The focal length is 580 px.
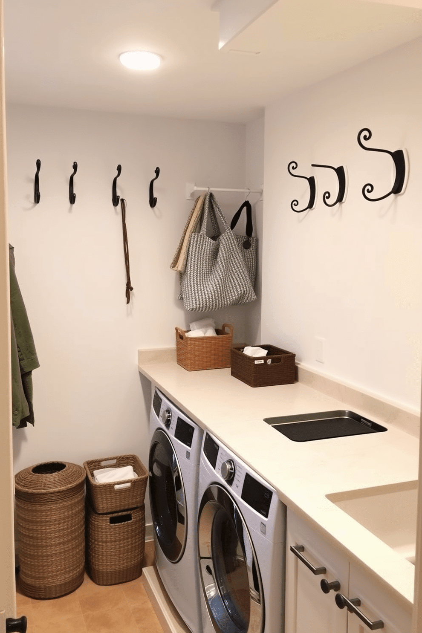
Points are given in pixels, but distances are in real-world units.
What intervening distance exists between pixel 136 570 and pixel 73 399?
2.98ft

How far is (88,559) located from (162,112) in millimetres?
2293

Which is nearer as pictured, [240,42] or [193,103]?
[240,42]

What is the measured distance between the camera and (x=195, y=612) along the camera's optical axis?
7.22ft

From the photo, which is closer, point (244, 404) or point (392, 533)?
point (392, 533)

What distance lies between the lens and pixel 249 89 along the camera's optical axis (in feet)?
8.28

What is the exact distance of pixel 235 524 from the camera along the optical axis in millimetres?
1766

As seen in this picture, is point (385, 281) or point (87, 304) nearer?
point (385, 281)

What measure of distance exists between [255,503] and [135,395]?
1621mm

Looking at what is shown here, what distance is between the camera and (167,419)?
2.49m

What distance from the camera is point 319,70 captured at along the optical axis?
7.36 ft

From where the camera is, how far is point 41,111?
2838 millimetres

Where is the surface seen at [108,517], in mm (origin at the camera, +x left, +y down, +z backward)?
(489, 960, -2748)

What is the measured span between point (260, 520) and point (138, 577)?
1536mm

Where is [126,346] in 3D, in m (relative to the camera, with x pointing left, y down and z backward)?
(0.45, 0.16, -3.11)

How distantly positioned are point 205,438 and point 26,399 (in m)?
1.10

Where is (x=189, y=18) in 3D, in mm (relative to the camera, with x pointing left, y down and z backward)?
(64, -907, -1756)

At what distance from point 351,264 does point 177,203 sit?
3.99ft

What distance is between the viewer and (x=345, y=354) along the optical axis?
2311 millimetres

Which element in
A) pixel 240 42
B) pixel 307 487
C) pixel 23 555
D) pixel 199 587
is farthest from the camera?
pixel 23 555

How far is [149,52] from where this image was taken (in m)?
2.06

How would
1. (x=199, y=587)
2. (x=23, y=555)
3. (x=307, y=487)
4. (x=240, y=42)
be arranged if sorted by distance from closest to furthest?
(x=307, y=487) → (x=240, y=42) → (x=199, y=587) → (x=23, y=555)

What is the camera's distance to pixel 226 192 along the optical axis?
10.5 feet
